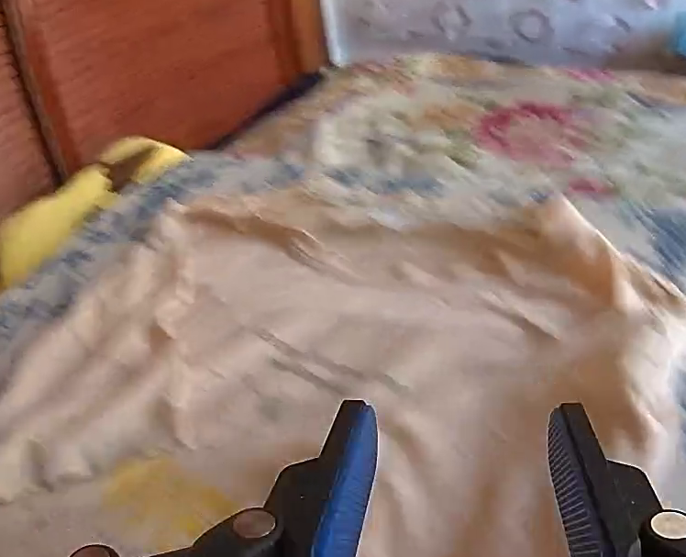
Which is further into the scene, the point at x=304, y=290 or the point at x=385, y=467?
The point at x=304, y=290.
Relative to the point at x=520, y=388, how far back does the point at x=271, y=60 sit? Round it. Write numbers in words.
One hundred eighteen centimetres.
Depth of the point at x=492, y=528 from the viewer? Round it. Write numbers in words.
Twenty-one centimetres.
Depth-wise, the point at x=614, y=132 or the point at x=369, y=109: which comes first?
The point at x=614, y=132.
